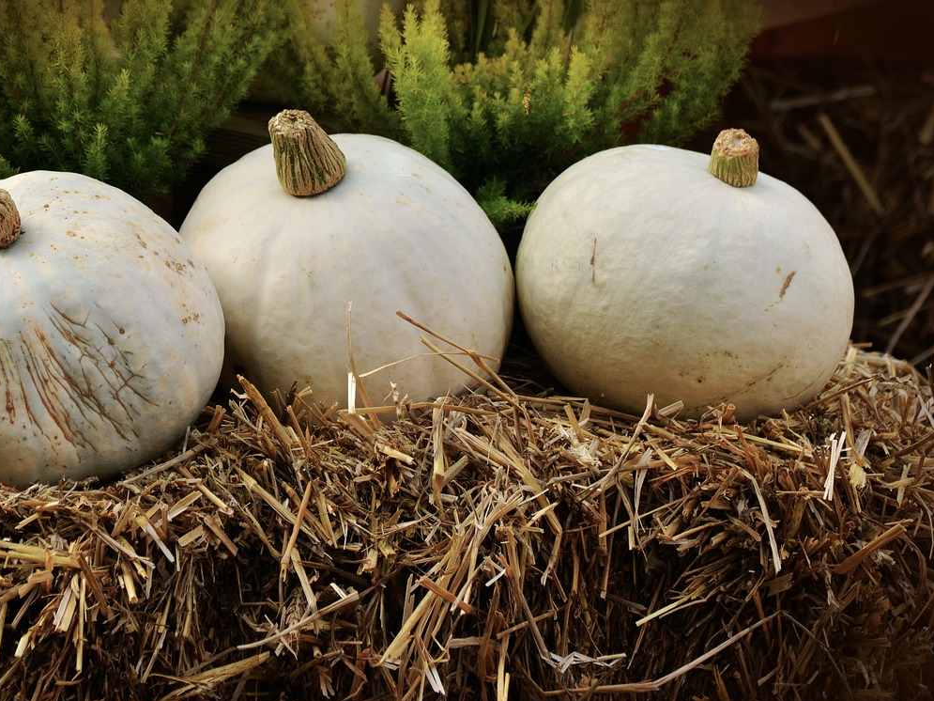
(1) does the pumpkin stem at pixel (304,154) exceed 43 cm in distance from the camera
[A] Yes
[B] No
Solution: A
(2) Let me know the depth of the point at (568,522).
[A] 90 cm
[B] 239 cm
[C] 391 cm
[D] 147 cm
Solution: A
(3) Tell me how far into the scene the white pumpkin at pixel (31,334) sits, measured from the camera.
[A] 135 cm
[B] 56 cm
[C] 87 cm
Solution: C
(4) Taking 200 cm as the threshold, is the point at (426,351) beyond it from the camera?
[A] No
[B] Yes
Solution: A
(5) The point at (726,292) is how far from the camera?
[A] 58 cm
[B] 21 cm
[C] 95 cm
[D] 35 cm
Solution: C
